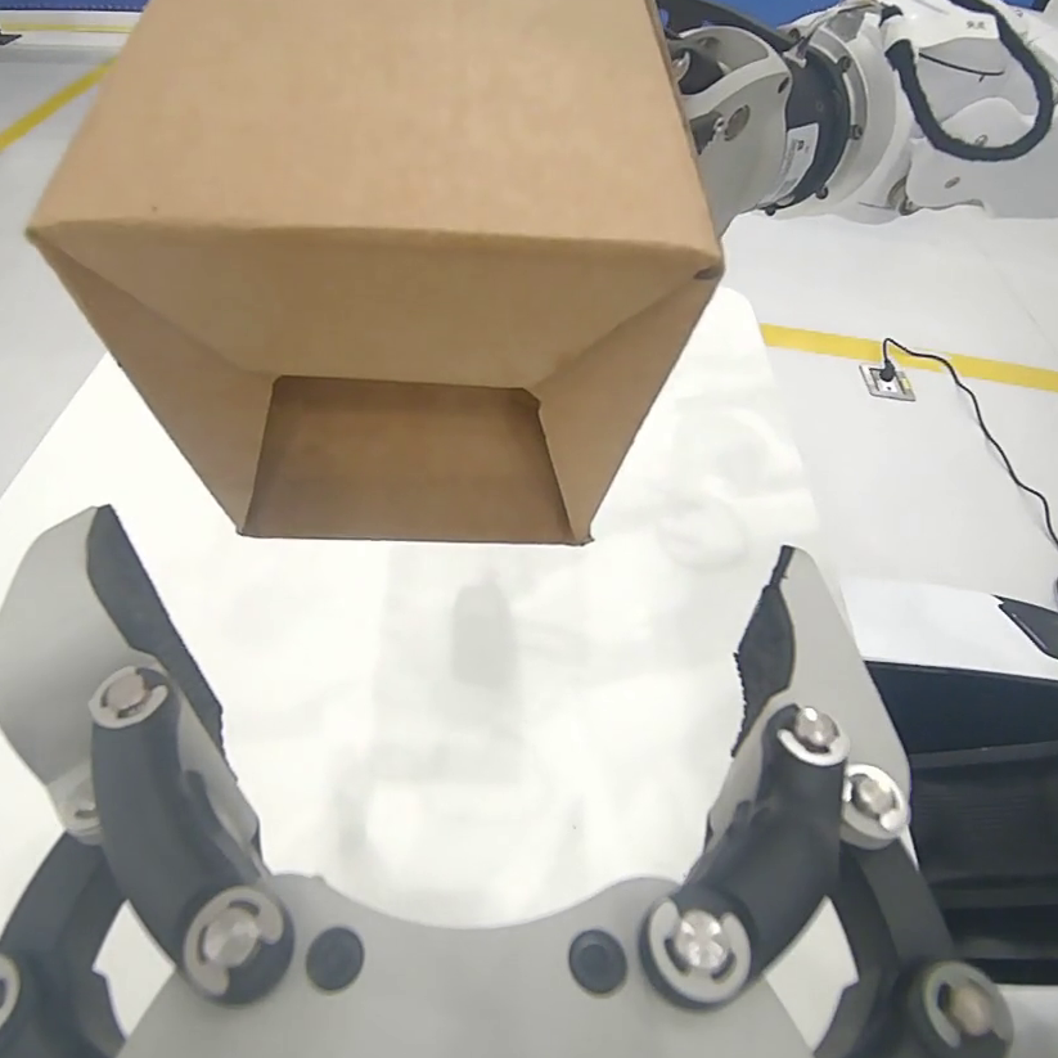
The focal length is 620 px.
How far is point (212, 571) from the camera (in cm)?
39.5
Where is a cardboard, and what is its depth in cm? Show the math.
Pixel: (381, 216)
Edges: (31, 226), (718, 252)
Span in the image = sqrt((718 - 31)**2 + (252 - 226)**2) = 687 px
Real span ~ 7.6 cm
Depth = focal length * real span / span in the image = 620 * 7.6 / 687 = 6.9 cm
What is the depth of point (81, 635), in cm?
7.8
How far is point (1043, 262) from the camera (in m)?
2.013
